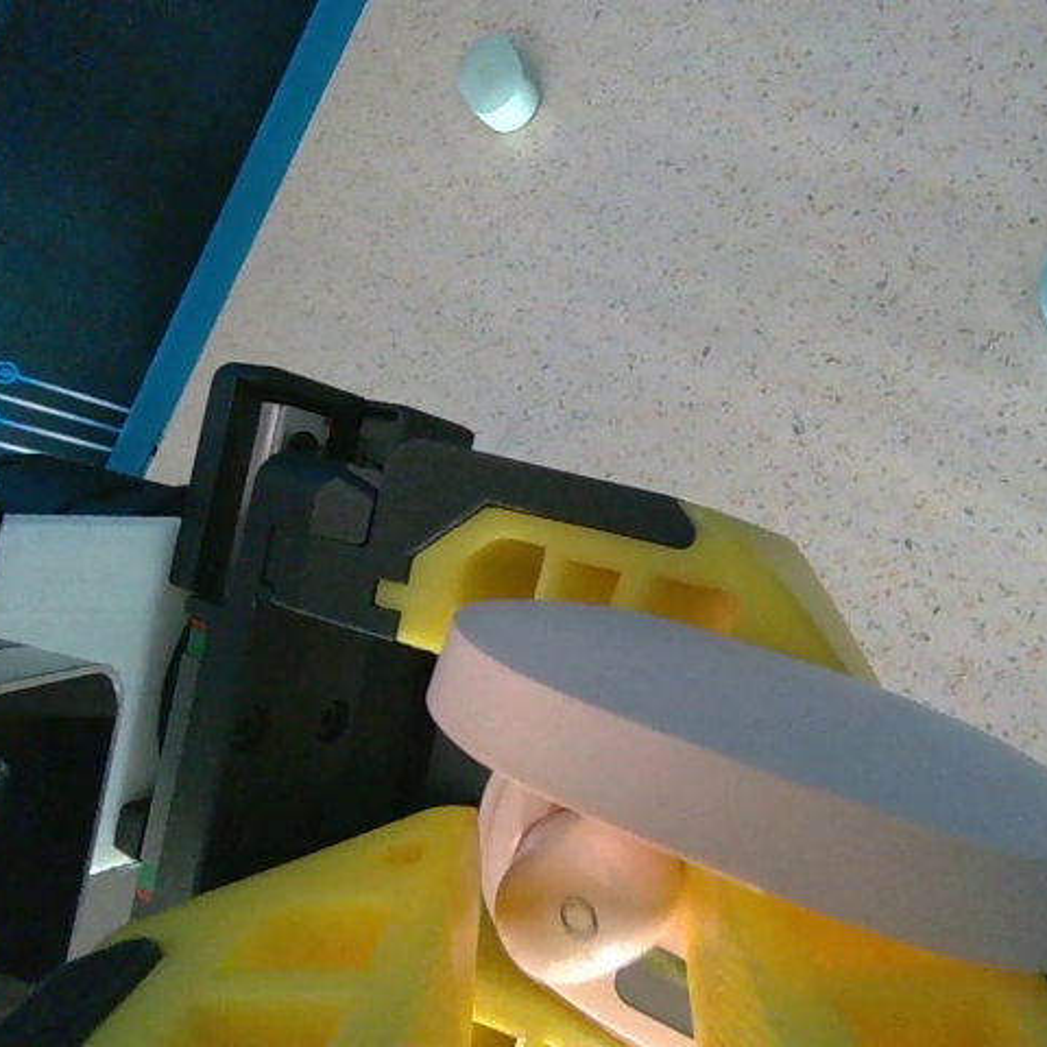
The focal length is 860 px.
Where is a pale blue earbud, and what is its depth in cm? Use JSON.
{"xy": [502, 83], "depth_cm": 49.4}
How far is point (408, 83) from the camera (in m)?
0.578
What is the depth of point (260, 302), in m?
0.622
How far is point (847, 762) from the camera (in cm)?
6.1
